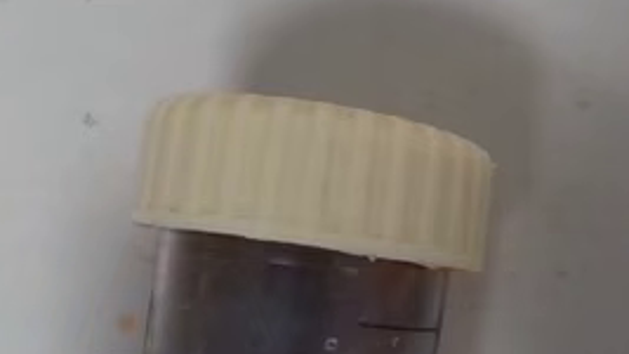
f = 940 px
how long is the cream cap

about 0.031 m

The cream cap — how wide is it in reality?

about 0.011 m

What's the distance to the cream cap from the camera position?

about 0.076 m

